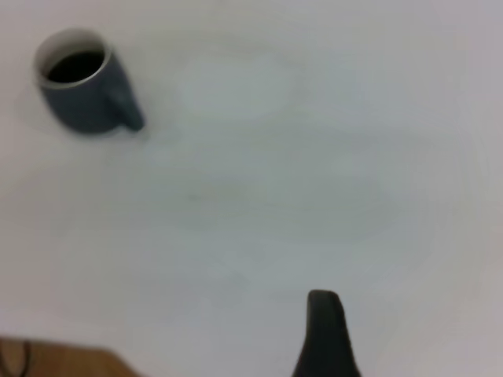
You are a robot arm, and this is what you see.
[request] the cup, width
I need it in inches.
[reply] 3.5 in
